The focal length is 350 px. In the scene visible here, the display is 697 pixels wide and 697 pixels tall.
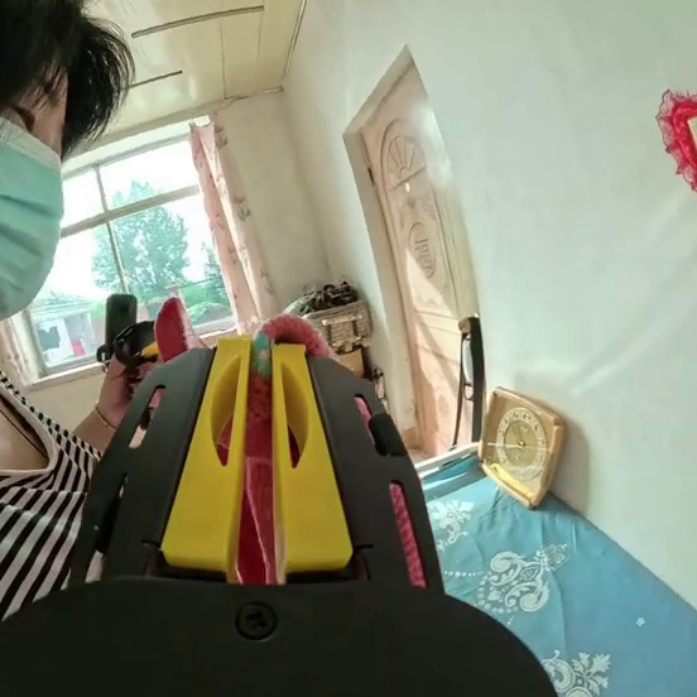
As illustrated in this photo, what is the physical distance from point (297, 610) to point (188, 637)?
17 millimetres

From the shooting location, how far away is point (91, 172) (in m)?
2.431

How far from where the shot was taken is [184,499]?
62 mm

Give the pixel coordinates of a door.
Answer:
(419,225)

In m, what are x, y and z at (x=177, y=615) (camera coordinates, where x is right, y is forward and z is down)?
(-0.023, 0.040, 0.041)

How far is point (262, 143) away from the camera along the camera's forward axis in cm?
269.5

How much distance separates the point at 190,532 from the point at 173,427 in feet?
0.090

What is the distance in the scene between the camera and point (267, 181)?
2.789 m

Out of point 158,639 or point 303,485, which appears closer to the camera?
point 158,639

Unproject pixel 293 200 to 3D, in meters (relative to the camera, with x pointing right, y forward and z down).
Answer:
(-0.435, 2.896, -1.294)

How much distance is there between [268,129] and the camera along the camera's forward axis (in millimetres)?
2681

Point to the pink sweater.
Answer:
(258,477)

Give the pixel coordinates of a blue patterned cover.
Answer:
(581, 643)

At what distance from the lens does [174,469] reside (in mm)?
67

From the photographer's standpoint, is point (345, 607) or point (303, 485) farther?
point (303, 485)

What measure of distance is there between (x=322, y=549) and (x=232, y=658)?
0.089ft

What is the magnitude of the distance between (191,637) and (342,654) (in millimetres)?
23

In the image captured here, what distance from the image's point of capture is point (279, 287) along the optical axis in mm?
3018

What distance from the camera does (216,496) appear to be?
0.065 metres

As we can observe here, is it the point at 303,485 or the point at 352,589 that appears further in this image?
the point at 303,485

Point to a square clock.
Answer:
(522,443)
